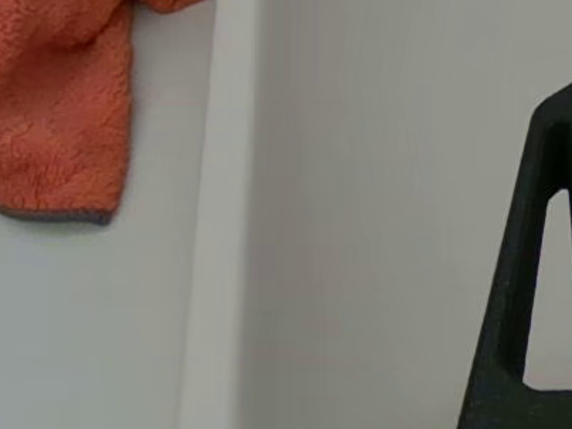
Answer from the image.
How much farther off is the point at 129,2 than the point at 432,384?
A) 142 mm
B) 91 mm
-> B)
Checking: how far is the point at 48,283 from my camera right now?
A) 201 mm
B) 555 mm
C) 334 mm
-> C)
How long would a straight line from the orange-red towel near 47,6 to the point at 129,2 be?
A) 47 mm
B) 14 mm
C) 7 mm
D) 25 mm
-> A)
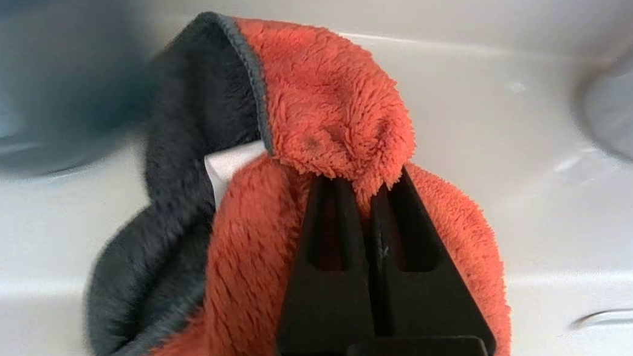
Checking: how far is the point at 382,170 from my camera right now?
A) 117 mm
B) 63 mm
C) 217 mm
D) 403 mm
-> A)
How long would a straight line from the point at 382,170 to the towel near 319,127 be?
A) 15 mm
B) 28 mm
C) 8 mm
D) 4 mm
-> B)
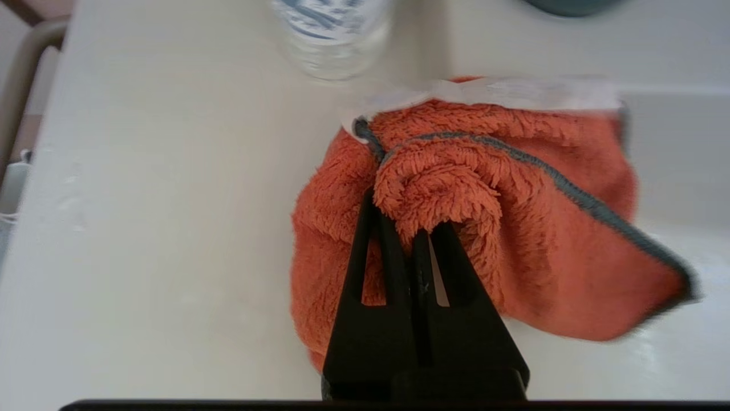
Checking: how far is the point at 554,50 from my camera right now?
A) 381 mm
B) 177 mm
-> B)
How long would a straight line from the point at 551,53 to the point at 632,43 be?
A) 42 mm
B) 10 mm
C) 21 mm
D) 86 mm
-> A)
